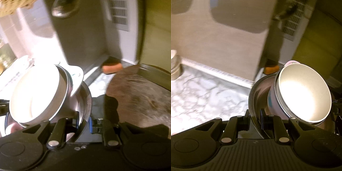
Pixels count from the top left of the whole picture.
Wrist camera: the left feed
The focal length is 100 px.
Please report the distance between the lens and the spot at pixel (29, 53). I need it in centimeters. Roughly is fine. Estimated at 57 cm.
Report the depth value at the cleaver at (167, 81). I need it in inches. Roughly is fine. About 12 in.
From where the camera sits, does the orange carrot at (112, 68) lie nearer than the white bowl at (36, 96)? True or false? false
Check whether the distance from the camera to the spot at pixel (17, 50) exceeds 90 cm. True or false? false
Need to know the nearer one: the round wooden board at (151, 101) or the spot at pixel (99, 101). The round wooden board at (151, 101) is closer.
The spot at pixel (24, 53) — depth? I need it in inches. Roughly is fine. I'd say 23 in.
